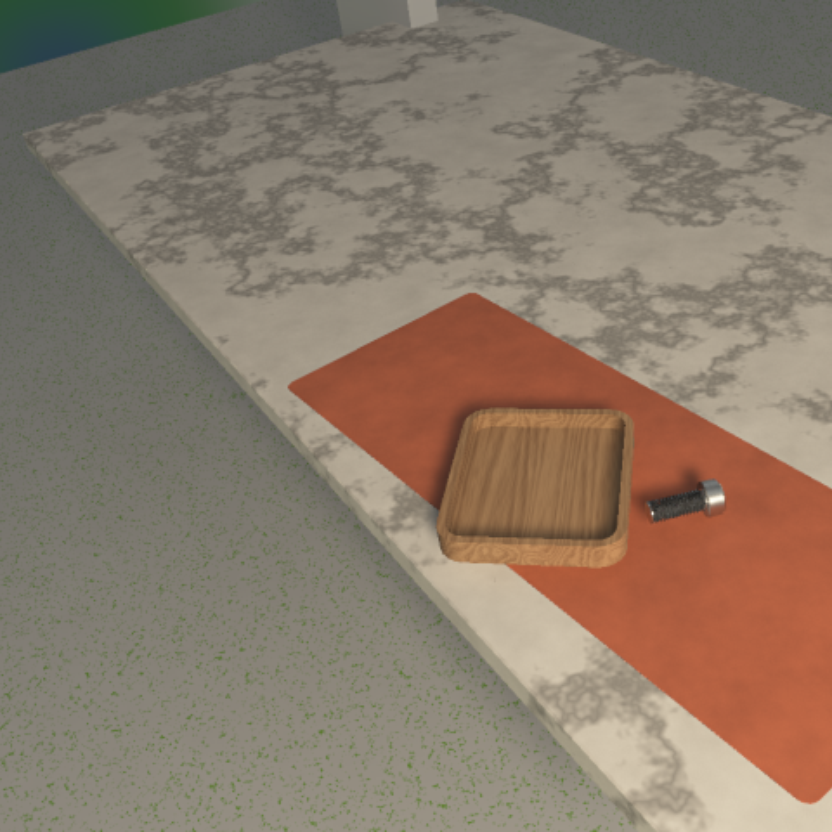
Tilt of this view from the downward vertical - 53°
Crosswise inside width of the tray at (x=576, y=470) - 5.7 in
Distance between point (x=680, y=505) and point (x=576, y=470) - 4.3 in
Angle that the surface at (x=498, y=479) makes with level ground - 0°
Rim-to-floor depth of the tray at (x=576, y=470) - 0.6 in
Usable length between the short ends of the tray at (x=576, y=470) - 6.6 in
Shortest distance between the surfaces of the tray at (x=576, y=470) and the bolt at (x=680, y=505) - 0.5 in
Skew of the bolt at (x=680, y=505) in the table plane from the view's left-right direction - 10°
